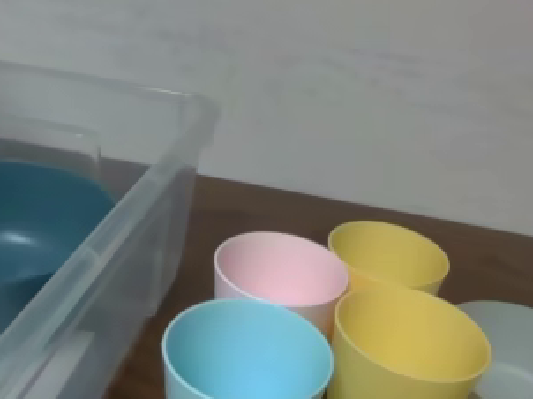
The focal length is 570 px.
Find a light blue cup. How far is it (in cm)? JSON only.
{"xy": [247, 352], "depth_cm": 29.6}
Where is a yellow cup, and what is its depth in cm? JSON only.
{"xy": [408, 341], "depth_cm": 32.2}
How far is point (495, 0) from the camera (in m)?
0.50
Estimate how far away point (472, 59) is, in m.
0.52
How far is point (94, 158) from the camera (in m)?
0.43
